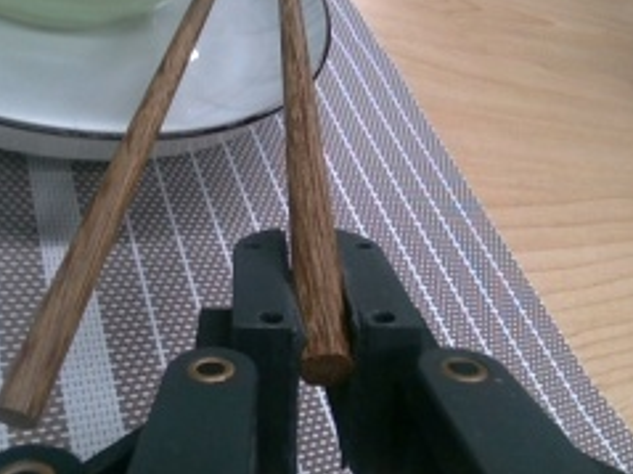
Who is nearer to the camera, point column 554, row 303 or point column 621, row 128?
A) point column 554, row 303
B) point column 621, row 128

A)

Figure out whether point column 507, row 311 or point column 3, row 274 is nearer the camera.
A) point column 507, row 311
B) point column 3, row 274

B)

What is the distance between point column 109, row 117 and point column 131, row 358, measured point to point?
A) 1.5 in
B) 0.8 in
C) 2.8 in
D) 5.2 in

C)

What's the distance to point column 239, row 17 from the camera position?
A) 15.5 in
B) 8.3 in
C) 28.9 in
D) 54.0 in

B)

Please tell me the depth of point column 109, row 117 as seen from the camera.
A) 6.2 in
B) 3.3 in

A)

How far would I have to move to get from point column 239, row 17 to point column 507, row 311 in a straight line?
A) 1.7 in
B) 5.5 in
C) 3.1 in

B)

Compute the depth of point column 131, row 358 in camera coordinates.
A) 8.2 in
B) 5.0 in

B)

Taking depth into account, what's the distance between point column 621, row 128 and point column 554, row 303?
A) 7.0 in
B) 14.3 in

A)

